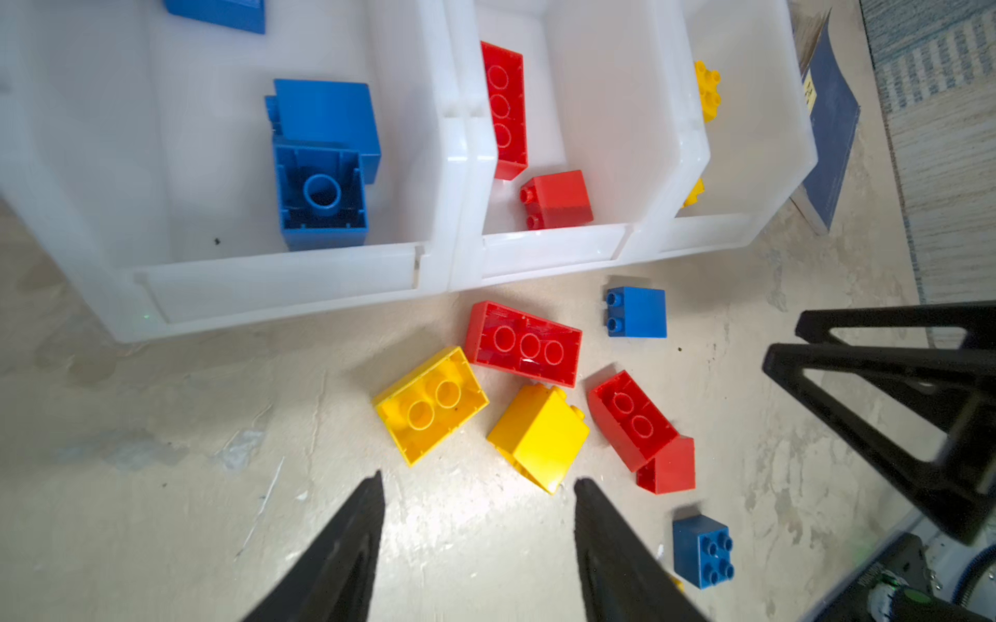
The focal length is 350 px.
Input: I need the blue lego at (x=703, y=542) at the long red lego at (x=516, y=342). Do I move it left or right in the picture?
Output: left
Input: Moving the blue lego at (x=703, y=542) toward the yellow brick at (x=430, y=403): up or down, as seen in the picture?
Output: up
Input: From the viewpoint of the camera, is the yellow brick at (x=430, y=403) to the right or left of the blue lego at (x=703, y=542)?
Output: left
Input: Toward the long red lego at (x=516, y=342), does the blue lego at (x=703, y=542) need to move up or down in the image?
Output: up
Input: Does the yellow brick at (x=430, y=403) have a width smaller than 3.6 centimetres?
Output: no
